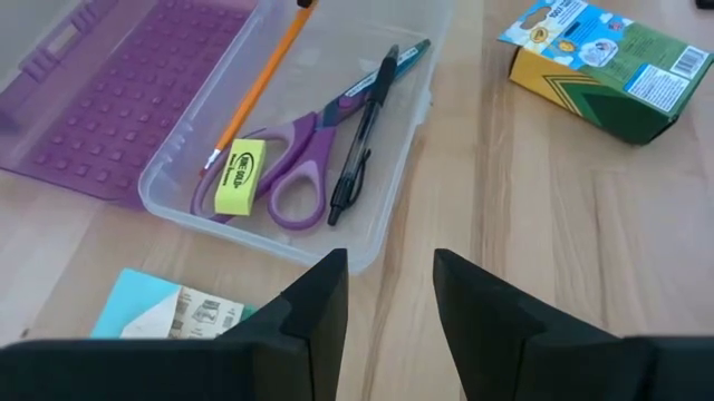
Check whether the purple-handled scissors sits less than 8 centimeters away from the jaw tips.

no

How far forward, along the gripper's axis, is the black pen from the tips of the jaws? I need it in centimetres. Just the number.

12.9

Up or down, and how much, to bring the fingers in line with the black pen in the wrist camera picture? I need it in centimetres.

up 1.2

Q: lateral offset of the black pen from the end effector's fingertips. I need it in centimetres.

left 1.1

